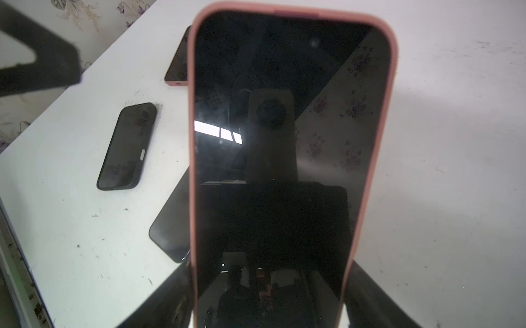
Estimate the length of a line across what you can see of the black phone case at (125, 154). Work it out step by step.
Real size ≈ 15.0 cm
Edge pixels: (115, 189), (141, 104)
Size in the image = √((141 − 115)² + (189 − 104)²) = 89 px
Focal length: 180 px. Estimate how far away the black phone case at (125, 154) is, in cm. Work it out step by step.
Distance = focal length × real size / size in the image = 180 × 15.0 / 89 = 30.3 cm
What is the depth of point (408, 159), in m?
0.217
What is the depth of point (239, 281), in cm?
9.7
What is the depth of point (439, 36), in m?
0.272
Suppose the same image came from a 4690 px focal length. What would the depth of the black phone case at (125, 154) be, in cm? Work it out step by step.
Distance = focal length × real size / size in the image = 4690 × 15.0 / 89 = 790.4 cm
